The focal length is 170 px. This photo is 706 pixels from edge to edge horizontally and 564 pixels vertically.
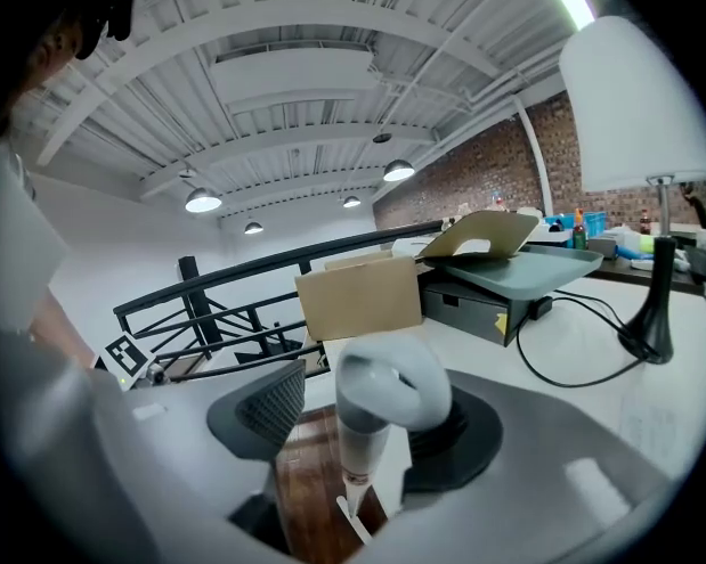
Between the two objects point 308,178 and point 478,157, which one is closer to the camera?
point 478,157

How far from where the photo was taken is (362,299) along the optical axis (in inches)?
12.02

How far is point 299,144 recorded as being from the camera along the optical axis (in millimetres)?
2134

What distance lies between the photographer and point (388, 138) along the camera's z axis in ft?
6.84

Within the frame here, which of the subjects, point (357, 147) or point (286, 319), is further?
point (286, 319)

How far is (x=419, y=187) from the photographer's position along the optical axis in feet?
12.33

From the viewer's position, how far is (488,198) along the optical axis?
7.429ft

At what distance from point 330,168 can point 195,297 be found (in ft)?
13.09

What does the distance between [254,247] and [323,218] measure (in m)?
2.57

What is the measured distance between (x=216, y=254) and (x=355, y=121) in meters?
5.00

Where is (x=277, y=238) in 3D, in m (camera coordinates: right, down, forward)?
(-2.550, -1.465, 5.470)

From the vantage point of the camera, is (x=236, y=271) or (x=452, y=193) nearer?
(x=236, y=271)

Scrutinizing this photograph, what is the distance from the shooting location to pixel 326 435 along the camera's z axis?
2.511ft

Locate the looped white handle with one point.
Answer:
(389, 383)

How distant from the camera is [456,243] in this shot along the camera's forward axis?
9.67 inches

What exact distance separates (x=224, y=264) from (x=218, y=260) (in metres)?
0.34

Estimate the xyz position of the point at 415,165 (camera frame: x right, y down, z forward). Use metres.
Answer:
(1.493, -2.751, 3.489)

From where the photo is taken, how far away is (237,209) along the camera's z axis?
4591 mm
